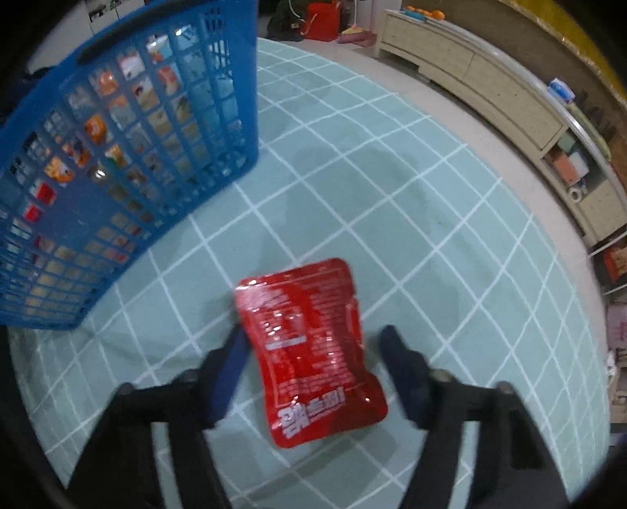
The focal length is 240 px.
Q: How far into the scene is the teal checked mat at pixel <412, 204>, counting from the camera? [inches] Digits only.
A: 6.4
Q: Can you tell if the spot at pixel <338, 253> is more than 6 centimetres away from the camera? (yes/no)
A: Yes.
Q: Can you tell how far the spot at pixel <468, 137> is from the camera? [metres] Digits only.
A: 0.811
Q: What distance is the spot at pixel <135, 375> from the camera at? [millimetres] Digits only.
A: 119
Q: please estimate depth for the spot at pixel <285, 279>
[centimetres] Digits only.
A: 12.5
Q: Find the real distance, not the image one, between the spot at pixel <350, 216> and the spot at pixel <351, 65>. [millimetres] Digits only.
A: 1393
